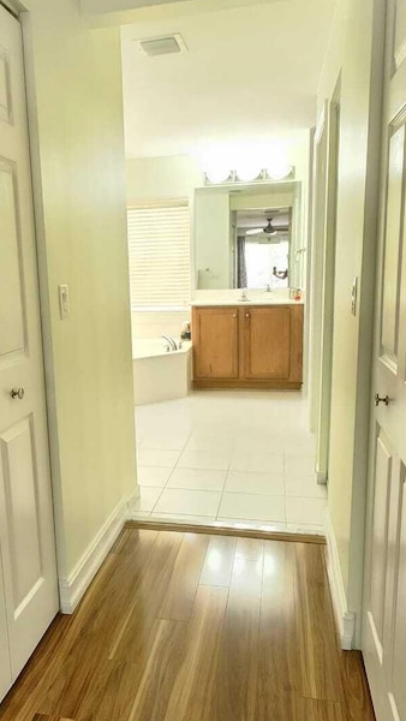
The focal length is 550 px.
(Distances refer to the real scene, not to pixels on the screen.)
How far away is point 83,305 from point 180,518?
4.05 ft

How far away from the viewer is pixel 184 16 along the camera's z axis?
232cm

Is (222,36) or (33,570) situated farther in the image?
(222,36)

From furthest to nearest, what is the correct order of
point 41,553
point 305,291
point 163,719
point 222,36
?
point 305,291, point 222,36, point 41,553, point 163,719

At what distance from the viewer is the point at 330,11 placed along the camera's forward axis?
2648mm

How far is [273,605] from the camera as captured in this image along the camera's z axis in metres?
2.10

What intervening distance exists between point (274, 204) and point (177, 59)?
288cm

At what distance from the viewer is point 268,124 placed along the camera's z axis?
15.4ft

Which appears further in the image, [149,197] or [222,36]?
[149,197]

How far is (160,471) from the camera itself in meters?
3.41

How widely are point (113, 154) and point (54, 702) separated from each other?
2.17 m

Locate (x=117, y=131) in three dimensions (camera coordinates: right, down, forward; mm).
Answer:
(-408, -1053, 2565)

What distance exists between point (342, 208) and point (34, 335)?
1.28 metres

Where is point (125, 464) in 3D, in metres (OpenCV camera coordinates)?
(-0.40, 0.53, 2.76)

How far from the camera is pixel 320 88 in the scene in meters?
3.54

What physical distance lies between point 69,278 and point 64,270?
0.05m

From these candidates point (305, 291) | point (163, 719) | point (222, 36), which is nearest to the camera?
point (163, 719)

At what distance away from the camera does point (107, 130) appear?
243 cm

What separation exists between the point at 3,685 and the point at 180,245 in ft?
16.2

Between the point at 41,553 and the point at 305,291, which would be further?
the point at 305,291

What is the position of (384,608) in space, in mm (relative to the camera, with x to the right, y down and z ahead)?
(466, 650, 1476)

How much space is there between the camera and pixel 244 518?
2.77 m

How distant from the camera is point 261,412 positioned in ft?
15.8
